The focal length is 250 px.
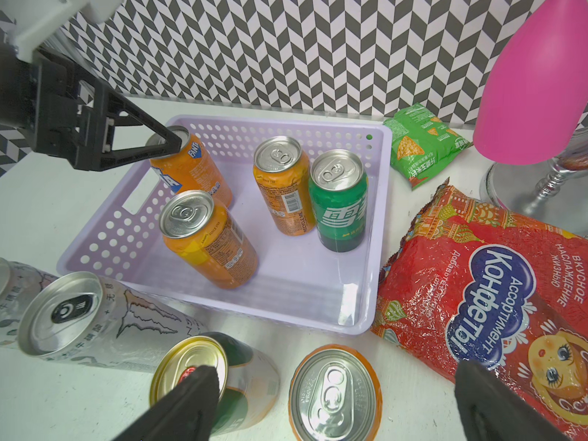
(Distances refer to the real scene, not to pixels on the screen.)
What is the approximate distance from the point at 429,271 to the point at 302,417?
0.186 meters

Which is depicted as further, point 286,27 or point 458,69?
point 286,27

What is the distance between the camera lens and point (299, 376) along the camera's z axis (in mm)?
162

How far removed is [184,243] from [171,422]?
19.2cm

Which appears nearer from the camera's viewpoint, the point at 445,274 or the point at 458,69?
the point at 445,274

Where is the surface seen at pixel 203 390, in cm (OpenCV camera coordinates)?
(-3.0, 5.3, 8.4)

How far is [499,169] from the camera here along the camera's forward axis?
1.077 feet

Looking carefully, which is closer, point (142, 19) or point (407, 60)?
point (407, 60)

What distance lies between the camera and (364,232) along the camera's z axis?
1.040 ft

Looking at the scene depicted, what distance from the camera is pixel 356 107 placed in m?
0.472

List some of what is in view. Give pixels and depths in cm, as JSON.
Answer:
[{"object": "red snack bag", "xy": [504, 290], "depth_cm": 22.0}]

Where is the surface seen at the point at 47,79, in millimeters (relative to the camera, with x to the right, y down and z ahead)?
(-191, -102, 223)

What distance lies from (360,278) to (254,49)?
41.5 cm

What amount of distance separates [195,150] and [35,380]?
1.013ft

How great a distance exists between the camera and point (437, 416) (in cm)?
21.5

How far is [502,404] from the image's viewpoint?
0.058m

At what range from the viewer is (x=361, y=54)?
401mm

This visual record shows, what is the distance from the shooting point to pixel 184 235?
0.243 meters
